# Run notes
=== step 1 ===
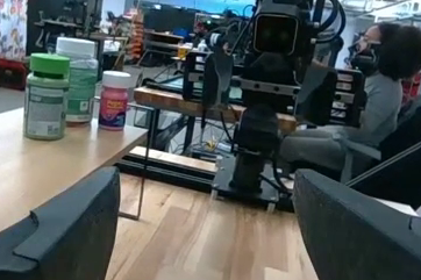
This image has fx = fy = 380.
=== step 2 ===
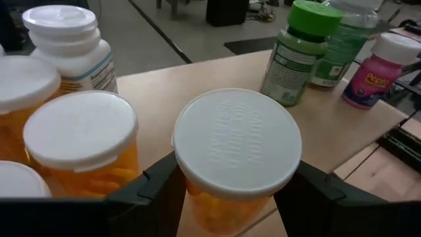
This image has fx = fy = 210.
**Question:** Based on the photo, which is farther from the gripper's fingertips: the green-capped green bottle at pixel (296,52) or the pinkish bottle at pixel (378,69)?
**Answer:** pinkish bottle

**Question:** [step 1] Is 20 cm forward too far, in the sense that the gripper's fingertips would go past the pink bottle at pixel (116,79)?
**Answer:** No.

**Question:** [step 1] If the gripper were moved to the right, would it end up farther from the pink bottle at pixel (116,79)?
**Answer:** Yes.

